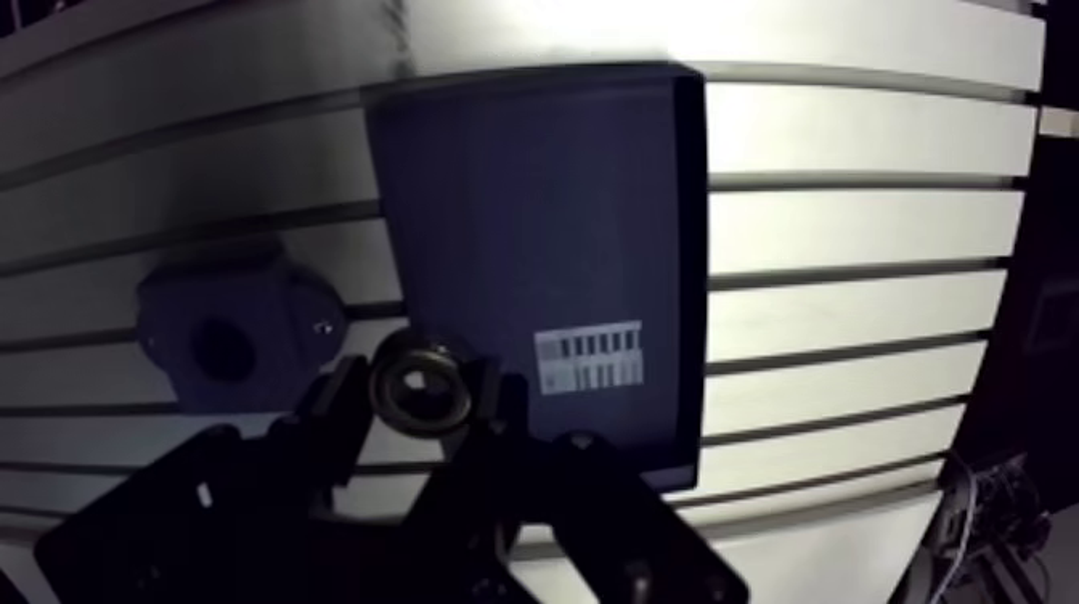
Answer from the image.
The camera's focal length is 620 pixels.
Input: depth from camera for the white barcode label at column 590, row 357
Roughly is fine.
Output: 12 in
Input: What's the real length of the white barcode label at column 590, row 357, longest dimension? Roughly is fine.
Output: 2 in
